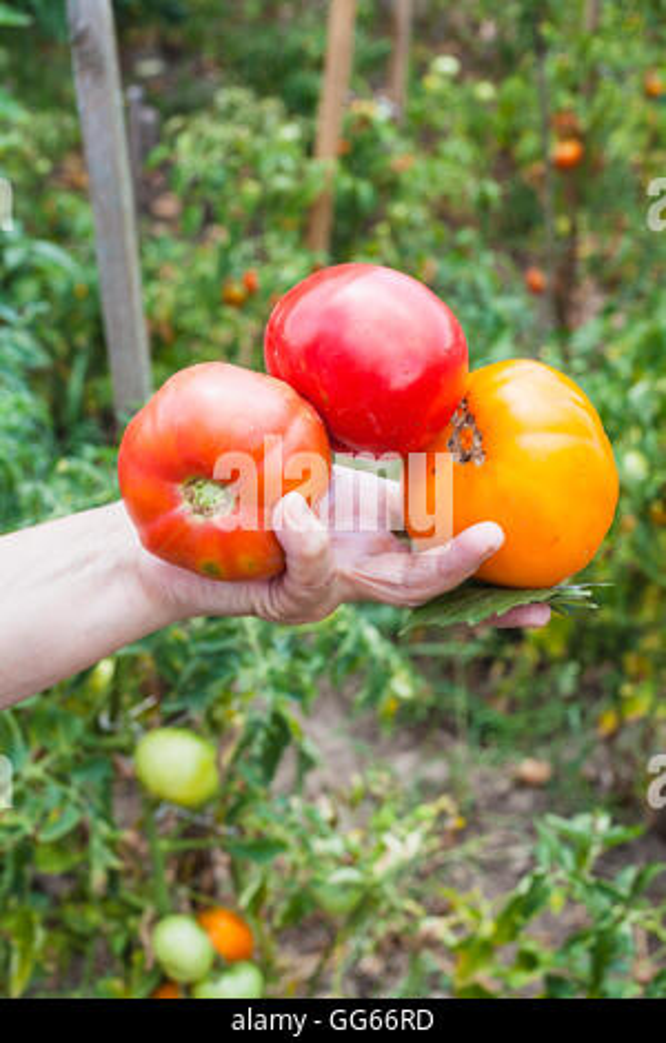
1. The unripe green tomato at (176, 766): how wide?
Around 5.1 cm, I'd say.
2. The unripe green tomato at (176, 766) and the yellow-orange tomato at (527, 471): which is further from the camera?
The more distant is the unripe green tomato.
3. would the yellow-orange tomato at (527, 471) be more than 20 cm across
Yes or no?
No
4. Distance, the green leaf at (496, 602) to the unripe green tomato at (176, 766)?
Somewhere around 23.3 cm.
